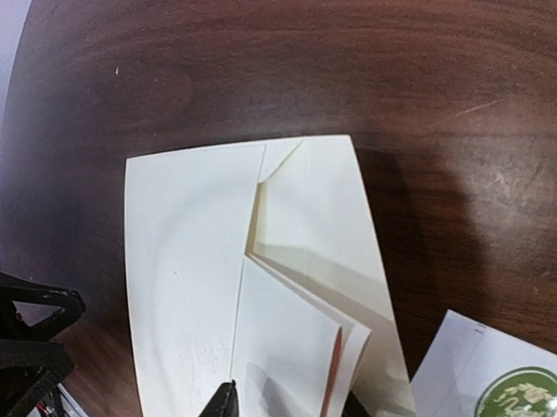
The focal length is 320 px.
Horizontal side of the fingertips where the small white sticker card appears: right
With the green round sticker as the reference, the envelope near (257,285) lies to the left in the picture.
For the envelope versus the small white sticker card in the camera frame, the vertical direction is up.
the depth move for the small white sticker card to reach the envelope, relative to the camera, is farther
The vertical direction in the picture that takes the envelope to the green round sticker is down.
